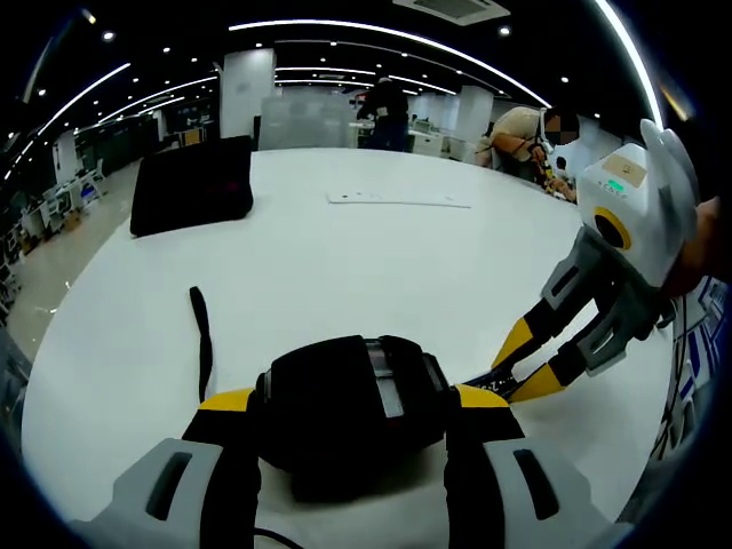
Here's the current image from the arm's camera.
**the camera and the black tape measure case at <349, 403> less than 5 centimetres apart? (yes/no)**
No.

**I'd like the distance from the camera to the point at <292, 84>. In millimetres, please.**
4325 millimetres.

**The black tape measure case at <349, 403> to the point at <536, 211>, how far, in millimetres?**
847 millimetres.

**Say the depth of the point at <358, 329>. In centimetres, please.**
20.4 centimetres.

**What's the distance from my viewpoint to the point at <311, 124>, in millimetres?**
1039 millimetres.

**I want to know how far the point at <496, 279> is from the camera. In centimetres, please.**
28.4 centimetres.

